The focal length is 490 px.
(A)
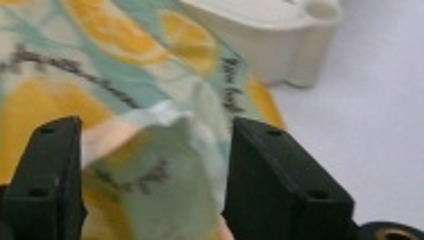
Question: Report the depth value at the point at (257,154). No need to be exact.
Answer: 9 centimetres.

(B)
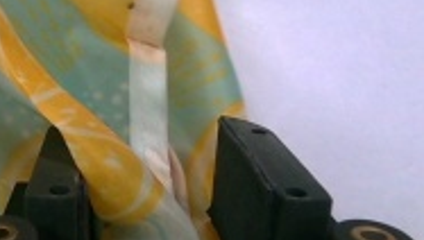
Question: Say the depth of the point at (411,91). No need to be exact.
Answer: 14 centimetres.

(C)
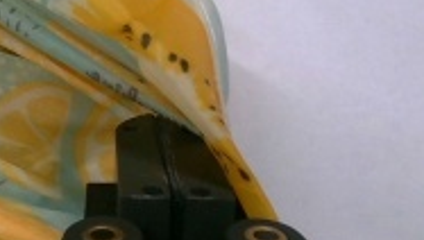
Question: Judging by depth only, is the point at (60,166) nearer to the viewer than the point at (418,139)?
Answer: Yes.

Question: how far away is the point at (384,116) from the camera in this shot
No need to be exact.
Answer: 13 centimetres.

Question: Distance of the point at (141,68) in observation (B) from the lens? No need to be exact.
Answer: 10 centimetres.

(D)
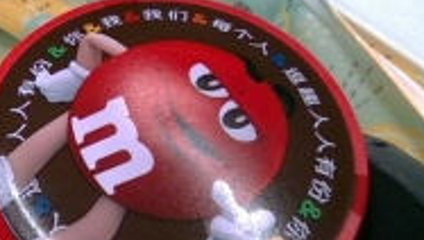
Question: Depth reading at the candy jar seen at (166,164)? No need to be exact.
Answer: 8 centimetres.

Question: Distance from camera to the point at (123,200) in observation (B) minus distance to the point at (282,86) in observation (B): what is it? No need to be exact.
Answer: -5 centimetres.

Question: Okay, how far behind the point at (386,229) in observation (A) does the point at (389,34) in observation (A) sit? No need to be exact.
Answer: 19 centimetres.

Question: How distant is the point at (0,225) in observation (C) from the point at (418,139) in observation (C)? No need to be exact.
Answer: 10 centimetres.

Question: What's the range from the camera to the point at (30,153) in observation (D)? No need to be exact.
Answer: 8 centimetres.

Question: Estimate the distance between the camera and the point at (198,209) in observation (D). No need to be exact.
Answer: 8 centimetres.

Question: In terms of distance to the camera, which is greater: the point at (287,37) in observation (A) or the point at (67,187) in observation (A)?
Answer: The point at (287,37) in observation (A).

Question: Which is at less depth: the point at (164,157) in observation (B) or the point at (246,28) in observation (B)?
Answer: The point at (164,157) in observation (B).

